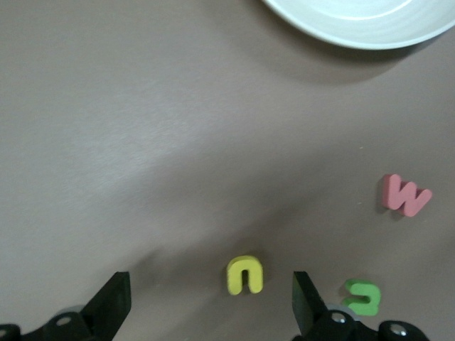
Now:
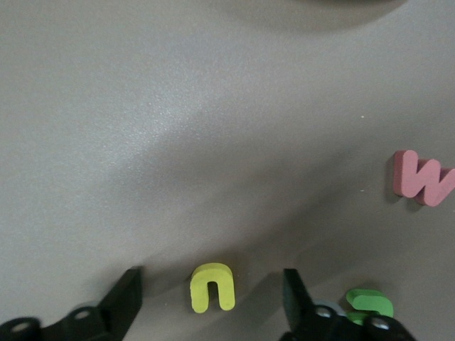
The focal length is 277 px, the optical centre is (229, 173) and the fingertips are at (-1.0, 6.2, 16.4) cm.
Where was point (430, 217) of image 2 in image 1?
[408, 224]
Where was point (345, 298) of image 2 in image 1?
[344, 285]
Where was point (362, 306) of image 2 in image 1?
[358, 292]
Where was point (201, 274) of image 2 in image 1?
[237, 264]
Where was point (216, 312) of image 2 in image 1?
[246, 295]
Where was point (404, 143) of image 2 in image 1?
[391, 168]
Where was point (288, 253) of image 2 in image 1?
[303, 249]
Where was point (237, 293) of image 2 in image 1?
[265, 279]
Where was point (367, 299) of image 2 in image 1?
[361, 286]
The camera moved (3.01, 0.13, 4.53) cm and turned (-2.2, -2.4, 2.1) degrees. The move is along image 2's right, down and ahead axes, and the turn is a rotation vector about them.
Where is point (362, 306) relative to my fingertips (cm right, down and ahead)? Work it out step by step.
In image 1: (358, 292)
Lens distortion: small
Without the rotation = (358, 292) rotated by (2.2, 2.4, -2.1) degrees = (374, 277)
Shift in y = 277 - 306 = -29 px
Pixels from centre = 277 - 173 = 104 px
Depth = (focal length × move down - pixels from centre × move ahead) / shift = (277 × 0.13 - 104 × 4.53) / (-29) = (36.01 - 471.12) / (-29) = -435.11 / (-29) = 15.0 cm
Right of the camera = (x - centre x) × depth / focal length = (362 - 229) × 15.0 / 277 = 7.2 cm
Down from the camera = (y - centre y) × depth / focal length = (306 - 173) × 15.0 / 277 = 7.2 cm
From the fingertips = (right, down, depth) - fingertips = (7.2, 7.2, 15.0) - (-1.0, 6.2, 16.4) = (8.2, 1.0, -1.4) cm
If I closed now, would that point be between the fingertips? no
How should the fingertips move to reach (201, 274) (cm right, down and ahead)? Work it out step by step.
In image 1: (237, 264)
Lens distortion: small
Without the rotation = (237, 264) rotated by (2.2, 2.4, -2.1) degrees = (252, 252)
Shift in x = 252 - 201 = 51 px
Pixels from centre = 252 - 229 = 23 px
Depth = (focal length × move right - pixels from centre × move ahead) / shift = (277 × 3.01 - 23 × 4.53) / 51 = (833.77 - 104.19) / 51 = 729.58 / 51 = 14.3 cm
Right of the camera = (x - centre x) × depth / focal length = (201 - 229) × 14.3 / 277 = -1.4 cm
Down from the camera = (y - centre y) × depth / focal length = (274 - 173) × 14.3 / 277 = 5.2 cm
From the fingertips = (right, down, depth) - fingertips = (-1.4, 5.2, 14.3) - (-1.0, 6.2, 16.4) = (-0.4, -1.0, -2.1) cm
If I closed now, would that point be between the fingertips? maybe
